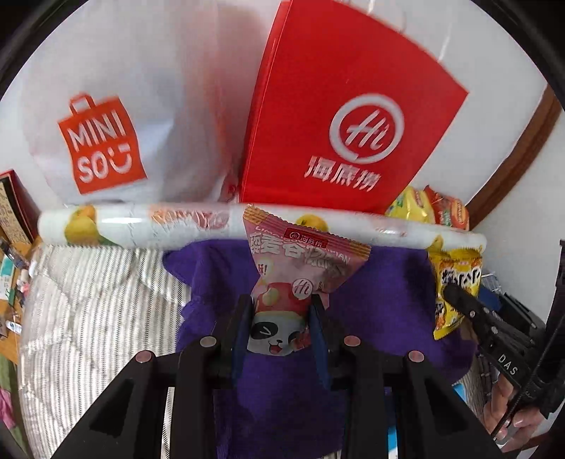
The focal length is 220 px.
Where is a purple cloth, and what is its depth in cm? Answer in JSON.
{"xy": [277, 413], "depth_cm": 15.1}
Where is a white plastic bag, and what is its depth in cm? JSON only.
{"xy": [120, 107], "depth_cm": 10.8}
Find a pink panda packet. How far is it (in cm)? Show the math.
Pixel: (299, 262)
Edge pixels: (265, 354), (308, 227)
Apparent size = √((308 - 265)² + (354 - 227)²) = 134 px
Real size ≈ 7.8 cm
Distance from the camera = focal length × real size / apparent size = 220 × 7.8 / 134 = 12.8 cm
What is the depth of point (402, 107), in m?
0.161
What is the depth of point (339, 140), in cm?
19.9
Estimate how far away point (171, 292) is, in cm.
19.9
